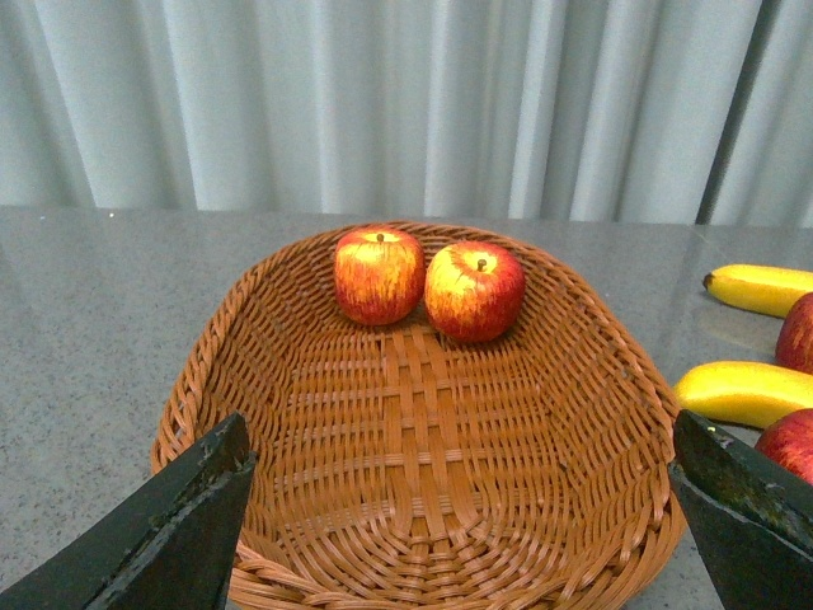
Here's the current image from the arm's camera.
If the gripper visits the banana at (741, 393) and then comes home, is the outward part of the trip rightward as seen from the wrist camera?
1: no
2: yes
2
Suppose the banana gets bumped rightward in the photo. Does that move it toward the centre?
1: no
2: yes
1
